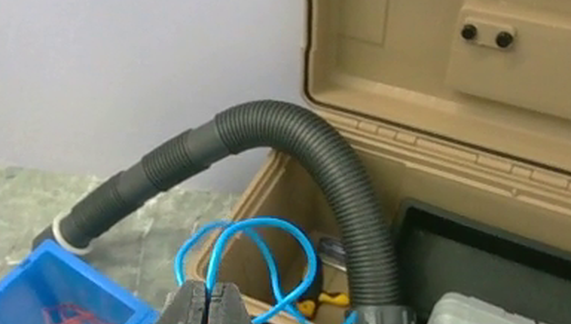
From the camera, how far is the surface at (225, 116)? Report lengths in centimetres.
63.5 centimetres.
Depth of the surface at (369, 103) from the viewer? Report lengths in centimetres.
Estimated at 66.1 centimetres.
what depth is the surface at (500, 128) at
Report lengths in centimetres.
The surface at (500, 128) sits about 62.0 centimetres away.
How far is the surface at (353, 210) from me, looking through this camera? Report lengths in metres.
Its depth is about 0.578 metres.
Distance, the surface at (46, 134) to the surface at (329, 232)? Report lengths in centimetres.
Approximately 39.7 centimetres.
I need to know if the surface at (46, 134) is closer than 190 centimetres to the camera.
yep
